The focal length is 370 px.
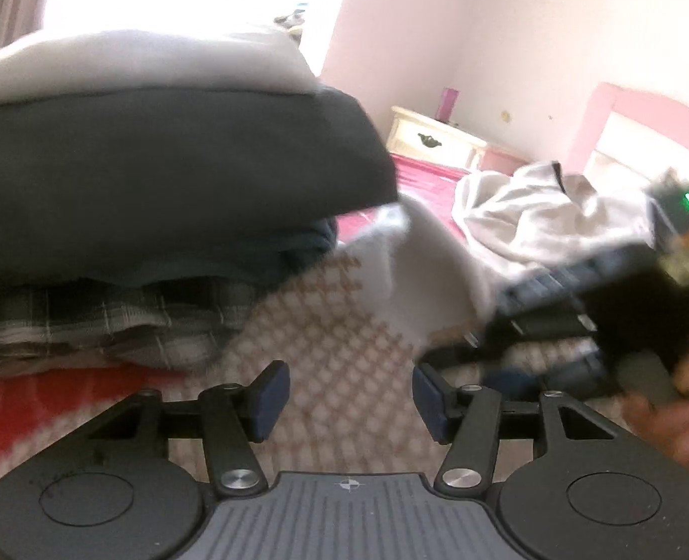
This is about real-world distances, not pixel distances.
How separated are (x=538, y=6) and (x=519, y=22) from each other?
5.58 inches

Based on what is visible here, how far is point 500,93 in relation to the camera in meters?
1.541

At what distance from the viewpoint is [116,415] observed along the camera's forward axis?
7.7 cm

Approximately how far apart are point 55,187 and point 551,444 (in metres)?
0.179

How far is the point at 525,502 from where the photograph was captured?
5.1 cm

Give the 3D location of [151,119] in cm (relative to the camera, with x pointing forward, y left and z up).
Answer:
(13.5, 8.3, 6.9)

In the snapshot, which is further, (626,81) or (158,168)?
(626,81)

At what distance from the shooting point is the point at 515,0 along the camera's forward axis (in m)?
1.318

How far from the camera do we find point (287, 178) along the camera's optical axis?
6.57 inches

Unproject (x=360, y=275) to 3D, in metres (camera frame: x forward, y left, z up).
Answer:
(0.220, -0.010, 0.003)

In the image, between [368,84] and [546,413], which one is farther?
[368,84]

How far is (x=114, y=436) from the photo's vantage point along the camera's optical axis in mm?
74

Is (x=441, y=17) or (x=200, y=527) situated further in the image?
(x=441, y=17)

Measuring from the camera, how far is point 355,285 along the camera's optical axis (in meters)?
0.222

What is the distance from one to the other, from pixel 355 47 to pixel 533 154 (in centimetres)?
93.2

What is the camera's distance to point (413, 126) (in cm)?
151.8

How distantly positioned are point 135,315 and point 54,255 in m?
0.056
